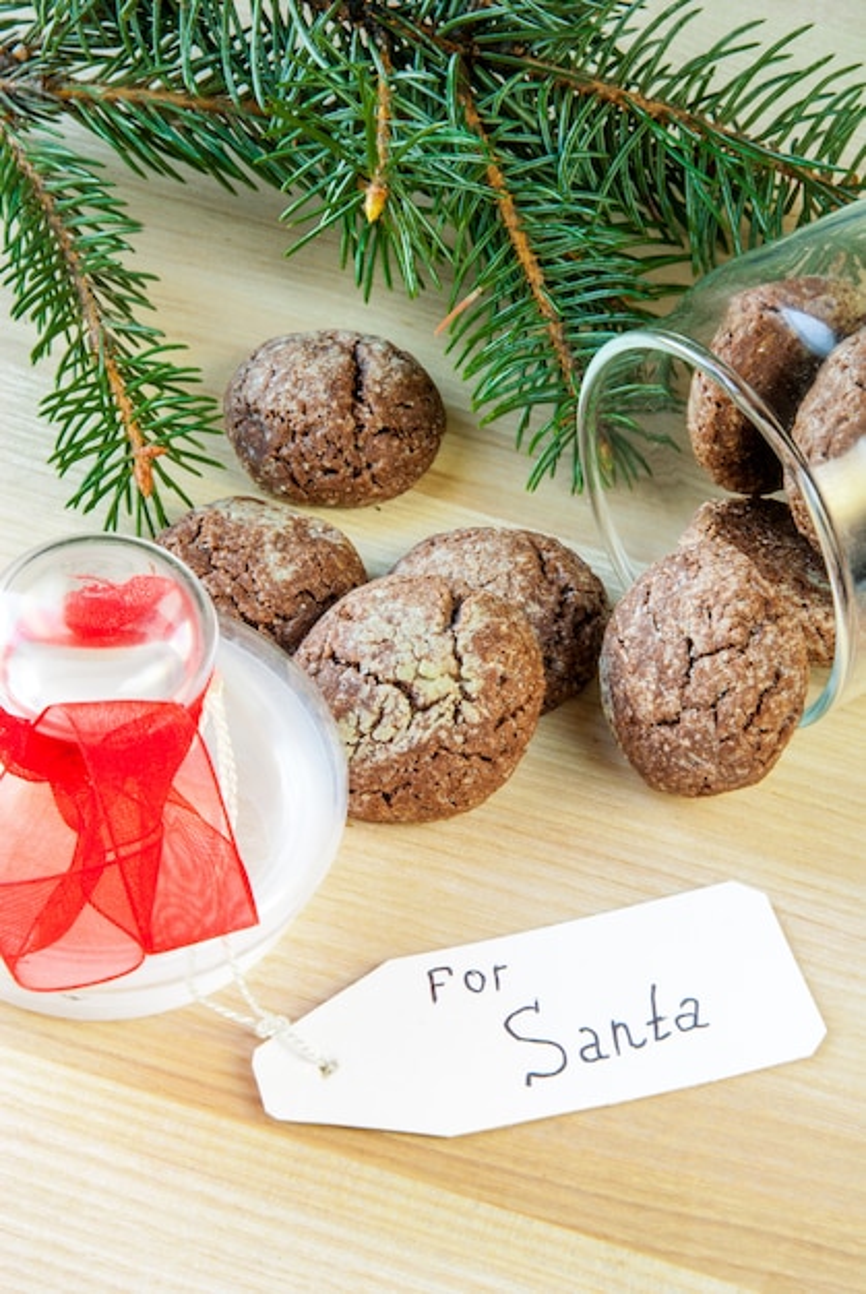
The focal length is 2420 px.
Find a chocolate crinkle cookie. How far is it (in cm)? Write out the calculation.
Position in the image: (703, 672)
Endpoints: (703, 544), (703, 794)
Apparent span = 794 - 544 = 250 px
Actual span ≈ 4.5 cm
Distance = focal length * actual span / apparent span = 2420 * 4.5 / 250 = 43.6 cm
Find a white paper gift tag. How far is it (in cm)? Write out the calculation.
Position in the image: (552, 1020)
Endpoints: (259, 1082), (796, 970)
Apparent span = sqrt((796 - 259)^2 + (1082 - 970)^2) = 549 px
Actual span ≈ 9.8 cm
Distance = focal length * actual span / apparent span = 2420 * 9.8 / 549 = 43.2 cm
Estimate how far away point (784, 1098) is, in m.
0.430
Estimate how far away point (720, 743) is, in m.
0.439
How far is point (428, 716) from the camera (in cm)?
43.5
